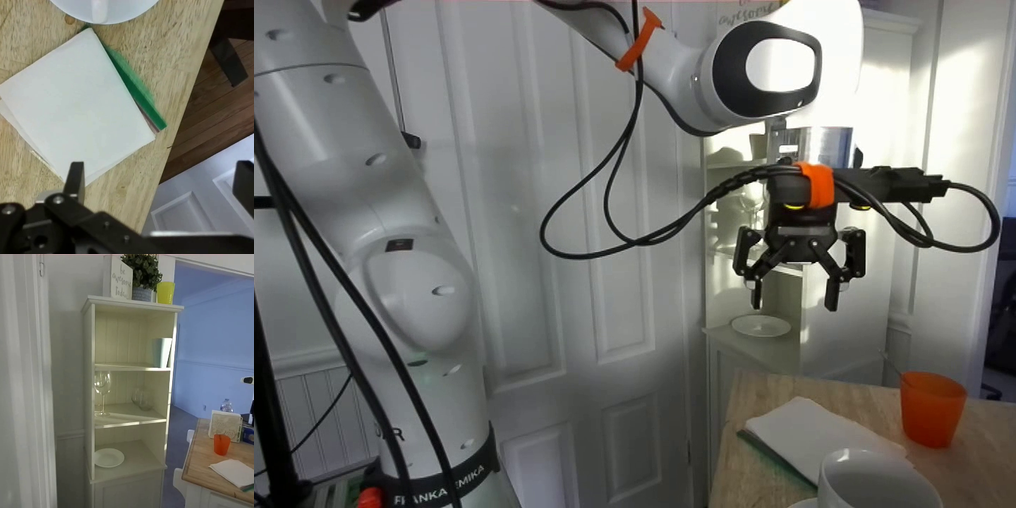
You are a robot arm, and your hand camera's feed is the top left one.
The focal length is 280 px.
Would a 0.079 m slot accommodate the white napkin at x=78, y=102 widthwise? No.
